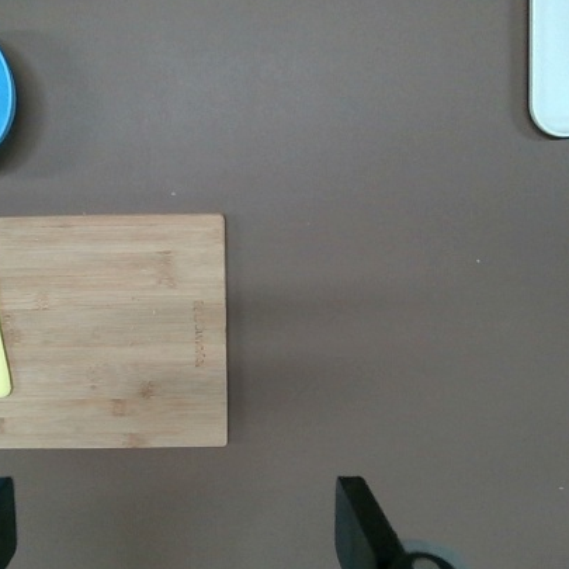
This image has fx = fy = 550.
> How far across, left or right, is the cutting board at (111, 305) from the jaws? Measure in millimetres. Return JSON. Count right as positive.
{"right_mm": -87}
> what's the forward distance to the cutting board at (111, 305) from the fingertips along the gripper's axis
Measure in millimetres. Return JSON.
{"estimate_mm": 370}
